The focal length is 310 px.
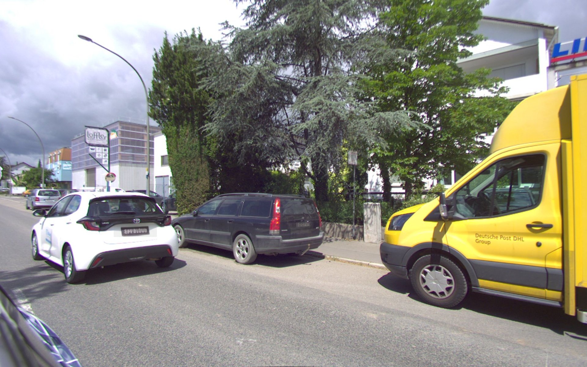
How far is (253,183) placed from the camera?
1554 centimetres

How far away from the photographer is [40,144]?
38.2 metres

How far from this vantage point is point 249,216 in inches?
250

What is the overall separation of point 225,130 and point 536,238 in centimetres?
1017

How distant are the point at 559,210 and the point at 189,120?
528 inches

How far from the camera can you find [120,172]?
49.1 meters

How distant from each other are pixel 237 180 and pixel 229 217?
8.44 meters

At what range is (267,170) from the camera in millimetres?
18305

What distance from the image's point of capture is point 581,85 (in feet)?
10.3

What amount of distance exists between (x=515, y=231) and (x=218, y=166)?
11837 mm

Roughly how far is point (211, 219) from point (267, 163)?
8.50m

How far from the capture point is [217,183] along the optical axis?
14.1 m

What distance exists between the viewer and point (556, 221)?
10.6ft

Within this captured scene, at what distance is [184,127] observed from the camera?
14164 millimetres

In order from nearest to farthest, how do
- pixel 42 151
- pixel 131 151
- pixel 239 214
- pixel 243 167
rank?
pixel 239 214, pixel 243 167, pixel 42 151, pixel 131 151

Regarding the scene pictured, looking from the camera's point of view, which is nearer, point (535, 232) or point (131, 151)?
point (535, 232)

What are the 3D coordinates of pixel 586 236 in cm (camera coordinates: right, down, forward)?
(301, 53, 309)

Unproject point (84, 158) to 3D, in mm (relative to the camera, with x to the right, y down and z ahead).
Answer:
(-40448, -4541, 60287)

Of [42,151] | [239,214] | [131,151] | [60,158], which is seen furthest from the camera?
[60,158]

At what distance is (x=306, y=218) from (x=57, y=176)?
89600 mm

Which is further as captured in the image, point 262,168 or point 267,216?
point 262,168

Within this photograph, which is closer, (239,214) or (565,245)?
(565,245)

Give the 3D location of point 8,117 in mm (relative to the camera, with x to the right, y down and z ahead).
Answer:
(-33279, -7477, 36207)
